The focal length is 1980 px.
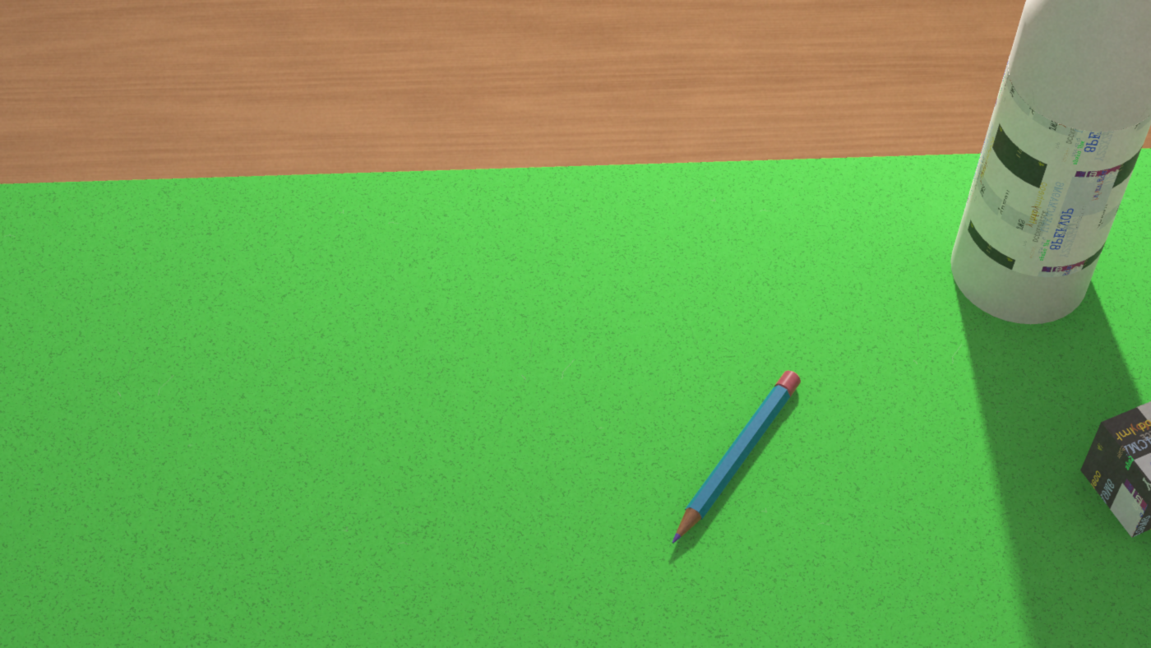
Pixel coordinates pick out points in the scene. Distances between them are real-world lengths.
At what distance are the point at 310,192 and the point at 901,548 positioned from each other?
38.4 centimetres

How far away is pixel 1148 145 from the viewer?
2.039 m

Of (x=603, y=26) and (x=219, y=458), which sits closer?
(x=219, y=458)

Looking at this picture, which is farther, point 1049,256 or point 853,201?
point 853,201

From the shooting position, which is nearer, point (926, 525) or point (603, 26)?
point (926, 525)

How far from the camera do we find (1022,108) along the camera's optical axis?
973mm

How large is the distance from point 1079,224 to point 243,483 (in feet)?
1.455

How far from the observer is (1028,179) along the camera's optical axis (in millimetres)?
997

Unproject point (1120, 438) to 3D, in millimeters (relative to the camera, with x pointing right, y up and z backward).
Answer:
(268, -56, -976)

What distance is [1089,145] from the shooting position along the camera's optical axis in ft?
3.172

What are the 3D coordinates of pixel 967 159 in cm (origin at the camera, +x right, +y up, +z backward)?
(22.7, 9.5, -115.1)

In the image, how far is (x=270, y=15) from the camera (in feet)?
6.905

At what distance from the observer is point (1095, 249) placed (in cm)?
104.1

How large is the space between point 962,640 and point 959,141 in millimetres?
1150

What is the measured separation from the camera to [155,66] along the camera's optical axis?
80.72 inches

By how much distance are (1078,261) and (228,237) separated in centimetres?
45.8

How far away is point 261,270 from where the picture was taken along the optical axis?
1077mm

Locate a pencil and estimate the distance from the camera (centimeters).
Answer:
(738,452), 100.4 centimeters
